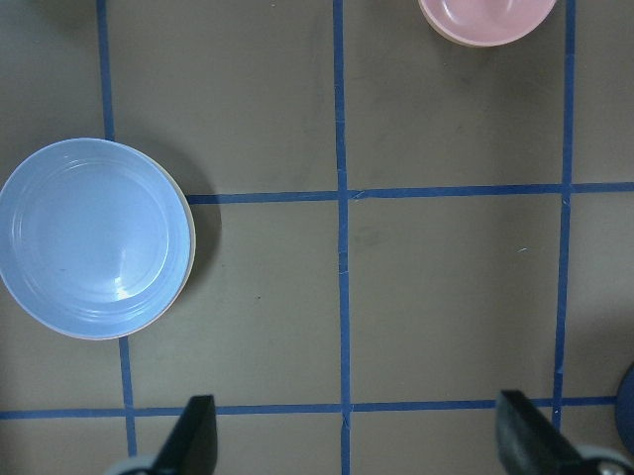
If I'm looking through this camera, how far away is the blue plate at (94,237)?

49.7 cm

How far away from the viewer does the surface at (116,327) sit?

49.3 cm

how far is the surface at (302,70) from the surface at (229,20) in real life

9.1 cm

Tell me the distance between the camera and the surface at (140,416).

52.7 cm

